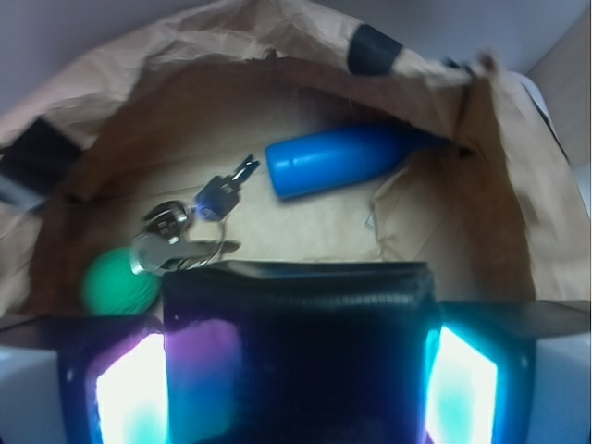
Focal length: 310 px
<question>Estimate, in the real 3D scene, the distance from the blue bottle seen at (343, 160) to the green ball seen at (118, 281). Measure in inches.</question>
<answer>Roughly 5.8 in.</answer>
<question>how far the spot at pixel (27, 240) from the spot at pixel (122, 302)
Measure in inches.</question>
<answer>Estimated: 2.7 in.</answer>
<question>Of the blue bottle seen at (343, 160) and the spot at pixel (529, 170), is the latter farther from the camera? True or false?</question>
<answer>false</answer>
